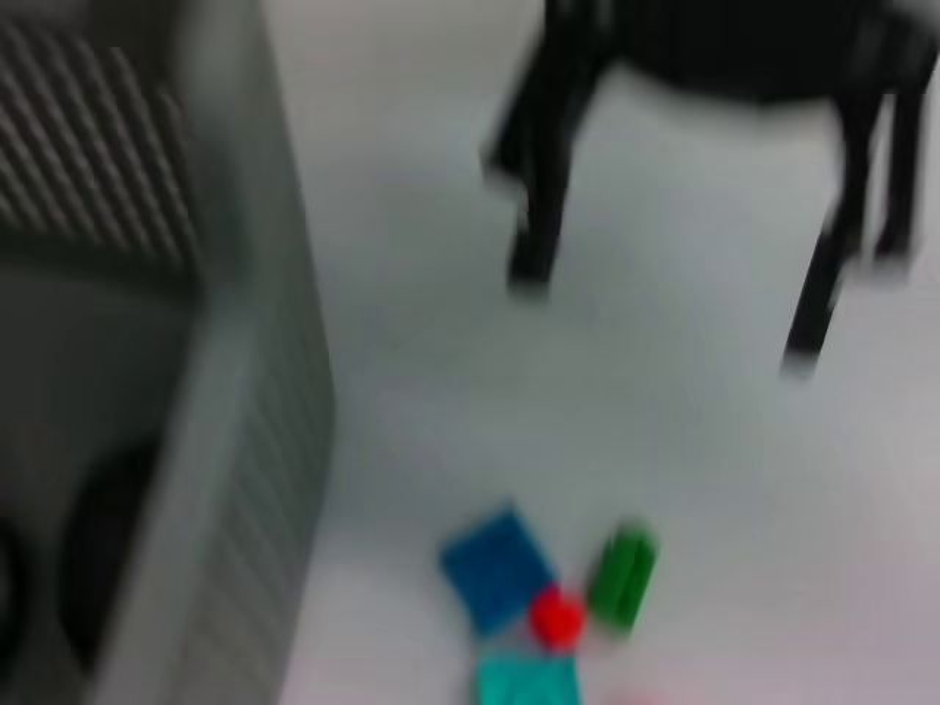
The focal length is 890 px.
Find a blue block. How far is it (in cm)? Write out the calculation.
Location: (492, 564)
Edge pixels: (471, 529), (522, 616)
Size in the image = √((522 - 471)² + (616 - 529)²) = 101 px
Real size ≈ 3.5 cm
Depth = focal length × real size / size in the image = 890 × 3.5 / 101 = 30.8 cm
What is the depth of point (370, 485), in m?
0.33
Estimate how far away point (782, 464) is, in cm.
34.1
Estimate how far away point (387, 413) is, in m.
0.34
